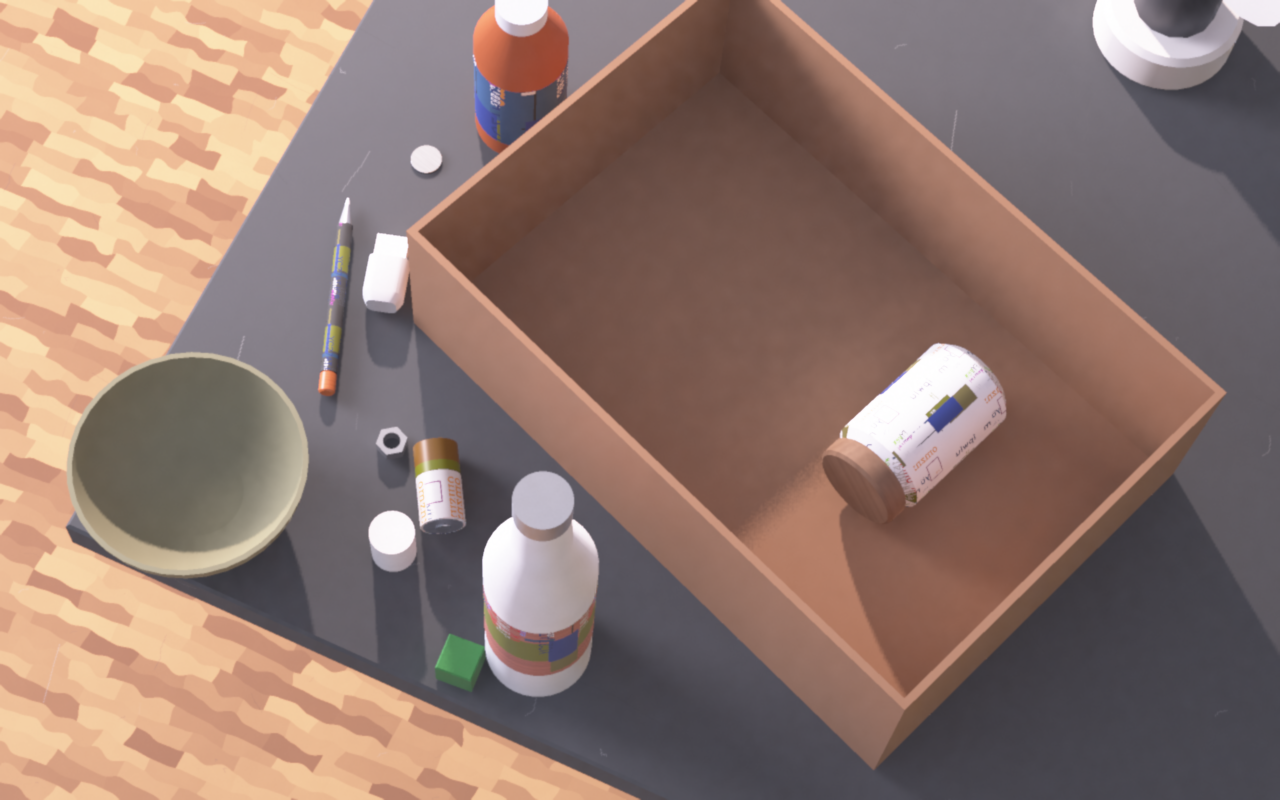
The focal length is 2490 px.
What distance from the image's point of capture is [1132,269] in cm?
153.0

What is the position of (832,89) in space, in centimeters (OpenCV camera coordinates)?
(11.3, -18.3, 146.8)

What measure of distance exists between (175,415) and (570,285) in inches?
9.74

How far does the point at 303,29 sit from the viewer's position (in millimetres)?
2592

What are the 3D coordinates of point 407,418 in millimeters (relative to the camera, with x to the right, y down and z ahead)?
(-137, 11, 1468)

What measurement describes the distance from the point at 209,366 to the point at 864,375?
1.265 ft

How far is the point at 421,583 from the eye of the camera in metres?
1.428

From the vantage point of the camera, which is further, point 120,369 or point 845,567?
point 120,369

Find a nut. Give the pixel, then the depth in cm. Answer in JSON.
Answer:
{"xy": [391, 434], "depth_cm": 145.8}

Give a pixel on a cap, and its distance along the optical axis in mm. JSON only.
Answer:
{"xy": [392, 541], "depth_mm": 1405}

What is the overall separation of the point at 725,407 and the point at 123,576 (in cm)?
103.5

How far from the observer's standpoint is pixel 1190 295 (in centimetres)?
152.5

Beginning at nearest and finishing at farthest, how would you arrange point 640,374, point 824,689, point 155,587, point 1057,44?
point 824,689 → point 640,374 → point 1057,44 → point 155,587

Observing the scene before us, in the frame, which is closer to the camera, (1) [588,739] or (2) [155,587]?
(1) [588,739]

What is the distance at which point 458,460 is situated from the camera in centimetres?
144.1

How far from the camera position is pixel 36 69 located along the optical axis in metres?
2.558

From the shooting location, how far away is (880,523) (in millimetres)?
1453

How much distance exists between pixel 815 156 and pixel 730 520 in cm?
24.7

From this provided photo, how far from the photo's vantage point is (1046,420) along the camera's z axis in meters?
1.484
